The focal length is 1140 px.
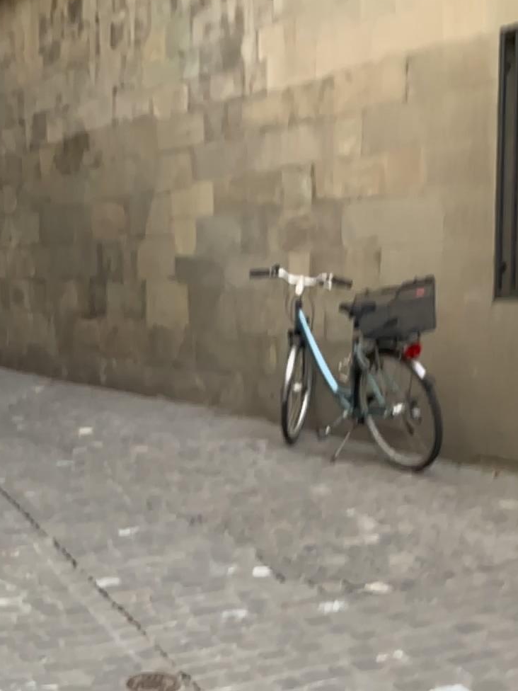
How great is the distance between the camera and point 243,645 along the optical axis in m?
3.95

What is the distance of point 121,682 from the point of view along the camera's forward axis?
3.58 metres

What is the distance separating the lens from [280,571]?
4595 millimetres

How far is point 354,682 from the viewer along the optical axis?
11.7ft

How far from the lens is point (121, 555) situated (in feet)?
16.1

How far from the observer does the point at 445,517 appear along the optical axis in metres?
5.06

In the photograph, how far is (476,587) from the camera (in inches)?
168
